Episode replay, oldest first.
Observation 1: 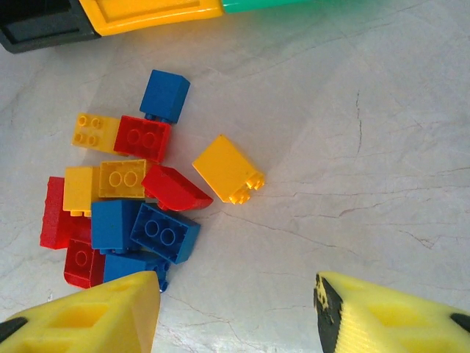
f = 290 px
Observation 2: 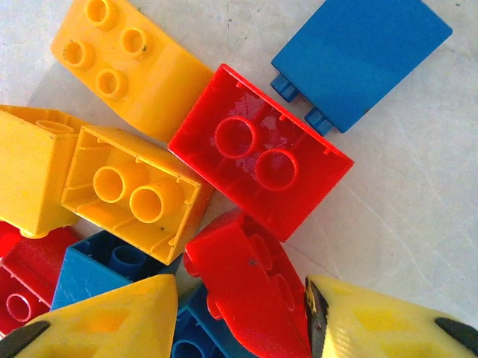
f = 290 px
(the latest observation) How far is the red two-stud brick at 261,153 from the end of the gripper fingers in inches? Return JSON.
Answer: {"answer_in": 1.7}
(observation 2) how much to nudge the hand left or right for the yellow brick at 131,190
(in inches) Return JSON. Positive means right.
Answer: {"right_in": -1.5}
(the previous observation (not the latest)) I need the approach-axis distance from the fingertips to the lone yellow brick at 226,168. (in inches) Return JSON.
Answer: {"answer_in": 4.6}
